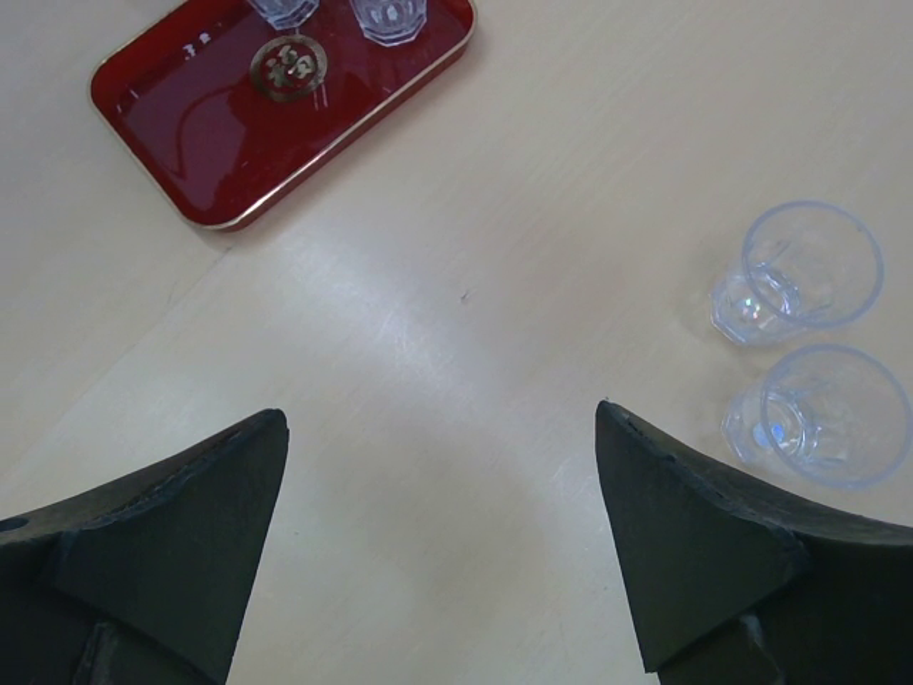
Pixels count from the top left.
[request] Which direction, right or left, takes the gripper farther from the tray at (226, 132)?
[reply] right
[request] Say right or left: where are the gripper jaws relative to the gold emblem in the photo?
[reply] right
